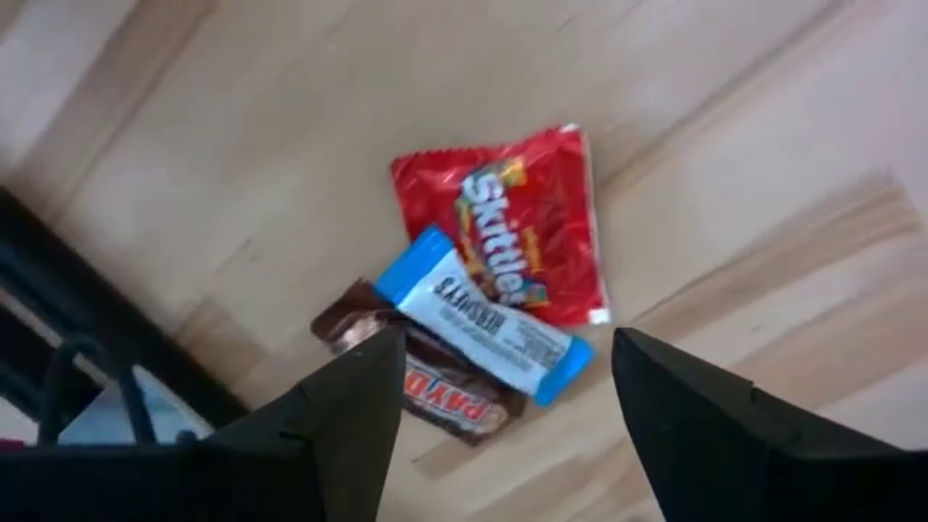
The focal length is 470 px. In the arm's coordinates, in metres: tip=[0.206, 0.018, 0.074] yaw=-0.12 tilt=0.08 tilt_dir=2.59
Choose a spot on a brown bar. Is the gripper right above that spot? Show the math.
Brown bar: pixel (421, 380)
Going straight down, the gripper lands at: (509, 255)
Offset right in the picture ≈ -0.035 m
Offset up in the picture ≈ -0.051 m
Picture right, in the arm's axes = (cos(yaw), sin(yaw)) = (cos(-0.12), sin(-0.12)) = (0.993, -0.120)
Picture up, in the arm's axes = (-sin(yaw), cos(yaw)) = (0.120, 0.993)
Move = offset right * picture right + offset up * picture up = -0.035 * (0.993, -0.120) + (-0.051) * (0.120, 0.993) = (-0.041, -0.046) m
New position = tip + move = (0.206, 0.018) + (-0.041, -0.046) = (0.165, -0.028) m
Distance to move = sqrt((-0.041)^2 + (-0.046)^2) = 0.062 m
Lined up (within 0.02 m)? 0.062 >= 0.02, so no
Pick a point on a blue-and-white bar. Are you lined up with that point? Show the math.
Blue-and-white bar: pixel (483, 315)
Going straight down, the gripper lands at: (509, 255)
Offset right in the picture ≈ -0.010 m
Offset up in the picture ≈ -0.021 m
Picture right, in the arm's axes = (cos(yaw), sin(yaw)) = (cos(-0.12), sin(-0.12)) = (0.993, -0.120)
Picture up, in the arm's axes = (-sin(yaw), cos(yaw)) = (0.120, 0.993)
Move = offset right * picture right + offset up * picture up = -0.010 * (0.993, -0.120) + (-0.021) * (0.120, 0.993) = (-0.012, -0.020) m
New position = tip + move = (0.206, 0.018) + (-0.012, -0.020) = (0.194, -0.002) m
Distance to move = sqrt((-0.012)^2 + (-0.020)^2) = 0.023 m
Lined up (within 0.02 m)? 0.023 >= 0.02, so no
